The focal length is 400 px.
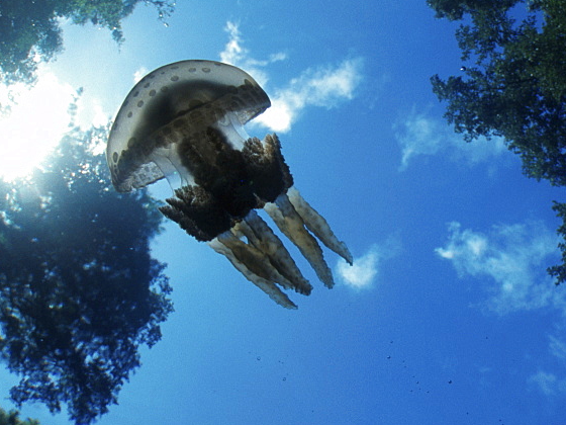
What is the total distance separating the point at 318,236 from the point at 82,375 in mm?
14289

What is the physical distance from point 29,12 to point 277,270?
15780 mm

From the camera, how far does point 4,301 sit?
52.1 feet

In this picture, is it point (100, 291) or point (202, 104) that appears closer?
point (202, 104)

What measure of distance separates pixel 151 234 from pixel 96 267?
238 cm

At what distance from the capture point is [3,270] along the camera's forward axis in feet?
51.5

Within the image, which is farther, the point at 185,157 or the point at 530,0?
the point at 530,0

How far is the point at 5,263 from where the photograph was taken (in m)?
15.7

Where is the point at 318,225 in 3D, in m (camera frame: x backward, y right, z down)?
(-5.02, 0.48, 0.14)

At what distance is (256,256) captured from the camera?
5011mm

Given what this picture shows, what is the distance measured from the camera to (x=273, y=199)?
4952mm

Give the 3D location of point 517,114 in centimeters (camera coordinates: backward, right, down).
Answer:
(-1445, 917, -381)

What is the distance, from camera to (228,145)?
16.7 ft

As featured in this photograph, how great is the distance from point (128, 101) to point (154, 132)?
18.0 inches

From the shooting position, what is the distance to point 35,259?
15789 mm

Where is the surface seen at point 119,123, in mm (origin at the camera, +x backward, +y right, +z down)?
(-5289, -1994, -1135)

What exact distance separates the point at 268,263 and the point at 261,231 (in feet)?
1.30

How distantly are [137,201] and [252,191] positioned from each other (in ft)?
45.4

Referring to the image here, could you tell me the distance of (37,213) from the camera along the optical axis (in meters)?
16.0

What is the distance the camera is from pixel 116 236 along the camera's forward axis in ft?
54.9
